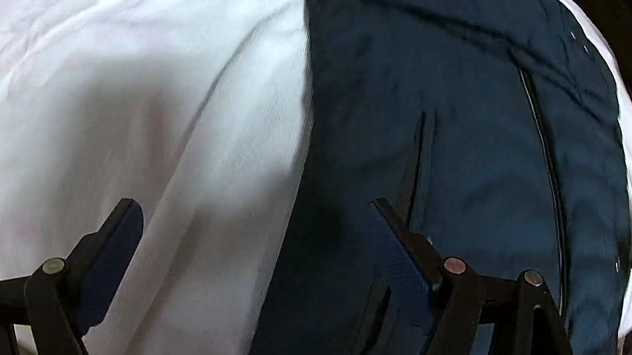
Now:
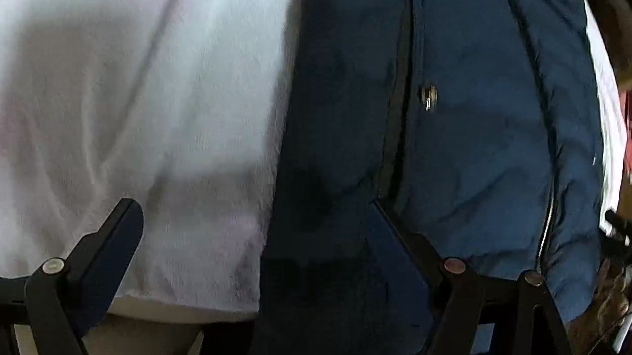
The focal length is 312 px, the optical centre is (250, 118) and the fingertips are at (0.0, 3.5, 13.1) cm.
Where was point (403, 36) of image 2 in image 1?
[405, 188]
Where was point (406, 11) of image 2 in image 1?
[413, 160]
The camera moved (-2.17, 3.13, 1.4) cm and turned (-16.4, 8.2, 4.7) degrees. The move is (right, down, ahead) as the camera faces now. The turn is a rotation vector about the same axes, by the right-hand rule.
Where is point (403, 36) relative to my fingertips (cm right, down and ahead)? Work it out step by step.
Same point in image 1: (405, 188)
Lens distortion: large, but it mostly cancels out here
Corrected for the turn = (405, 188) rotated by (16.4, -8.2, -4.7) degrees = (352, 86)
Parallax in x = 352 - 403 = -51 px
Pixels from centre = 352 - 250 = 102 px
Depth = (focal length · move right - pixels from centre · move ahead) / parallax = (312 · (-2.17) - 102 · 1.4) / (-51) = (-677.04 - 142.8) / (-51) = -819.84 / (-51) = 16.1 cm
Right of the camera ≈ 8.9 cm
Down from the camera ≈ -4.7 cm
From the fingertips = (right, down, depth) - fingertips = (8.9, -4.7, 16.1) - (0.0, 3.5, 13.1) = (8.9, -8.2, 3.0) cm
Between the fingers? no
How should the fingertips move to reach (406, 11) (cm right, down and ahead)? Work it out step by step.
Same point in image 1: (413, 160)
Lens distortion: too large to triangulate
Depth ≈ 15.7 cm
Right of the camera ≈ 9.1 cm
Down from the camera ≈ -6.2 cm
From the fingertips = (right, down, depth) - fingertips = (9.1, -6.2, 15.7) - (0.0, 3.5, 13.1) = (9.1, -9.7, 2.6) cm
Between the fingers? no
